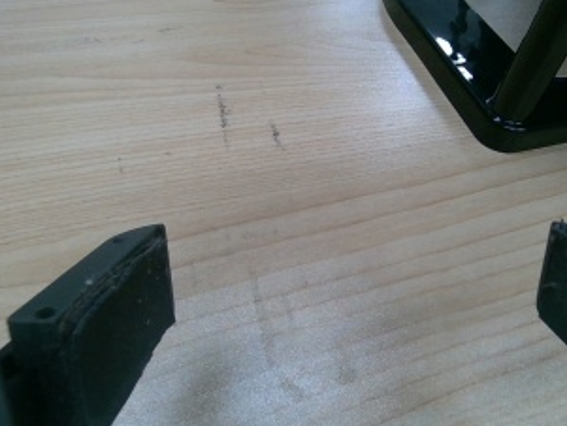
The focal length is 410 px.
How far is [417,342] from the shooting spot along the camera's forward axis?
123 millimetres

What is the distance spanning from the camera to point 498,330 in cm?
12.4

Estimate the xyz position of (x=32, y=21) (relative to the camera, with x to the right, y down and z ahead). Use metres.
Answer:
(-0.136, -0.104, 0.232)

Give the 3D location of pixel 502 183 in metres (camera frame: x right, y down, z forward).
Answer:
(0.089, -0.012, 0.160)

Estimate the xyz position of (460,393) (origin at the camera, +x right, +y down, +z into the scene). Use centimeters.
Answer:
(5.1, 5.2, 11.4)

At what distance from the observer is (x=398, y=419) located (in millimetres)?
111

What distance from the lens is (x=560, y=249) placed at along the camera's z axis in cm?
7.5

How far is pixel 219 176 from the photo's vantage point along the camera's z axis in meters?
0.164

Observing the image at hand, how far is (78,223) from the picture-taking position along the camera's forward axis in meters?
0.152

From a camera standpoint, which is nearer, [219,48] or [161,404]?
[161,404]

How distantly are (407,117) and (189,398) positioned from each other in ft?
0.472

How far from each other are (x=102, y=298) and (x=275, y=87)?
0.152m

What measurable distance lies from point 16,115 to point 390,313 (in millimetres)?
179

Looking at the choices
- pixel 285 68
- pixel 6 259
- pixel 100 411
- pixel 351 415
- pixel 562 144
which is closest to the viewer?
pixel 100 411

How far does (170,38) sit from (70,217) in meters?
0.118

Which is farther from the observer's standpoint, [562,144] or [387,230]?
[562,144]

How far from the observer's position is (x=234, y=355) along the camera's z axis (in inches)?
4.83

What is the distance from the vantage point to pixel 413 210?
153 mm

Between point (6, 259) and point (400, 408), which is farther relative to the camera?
point (6, 259)

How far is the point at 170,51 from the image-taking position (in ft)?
0.705

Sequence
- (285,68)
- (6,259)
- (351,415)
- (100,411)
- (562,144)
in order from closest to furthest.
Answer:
1. (100,411)
2. (351,415)
3. (6,259)
4. (562,144)
5. (285,68)

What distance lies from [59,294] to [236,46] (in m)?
0.183
